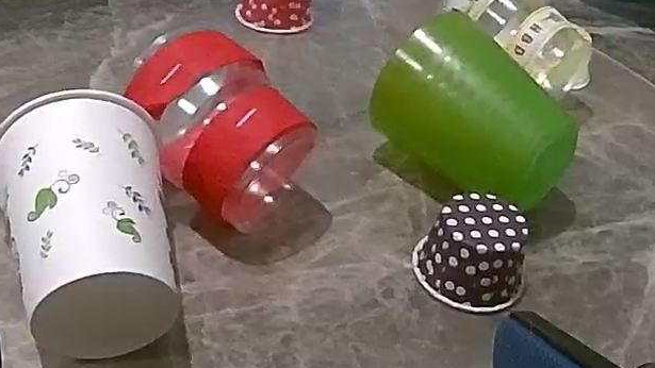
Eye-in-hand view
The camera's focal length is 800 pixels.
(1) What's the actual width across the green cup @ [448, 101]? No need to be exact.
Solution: 6 centimetres
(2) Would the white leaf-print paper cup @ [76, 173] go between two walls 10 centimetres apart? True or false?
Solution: True
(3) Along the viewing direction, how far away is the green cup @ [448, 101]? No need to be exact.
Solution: 34 centimetres
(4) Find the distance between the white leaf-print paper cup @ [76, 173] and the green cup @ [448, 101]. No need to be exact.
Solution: 17 centimetres
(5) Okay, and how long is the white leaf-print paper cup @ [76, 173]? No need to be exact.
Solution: 10 centimetres
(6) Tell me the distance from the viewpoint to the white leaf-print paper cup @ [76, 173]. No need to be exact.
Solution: 27 centimetres
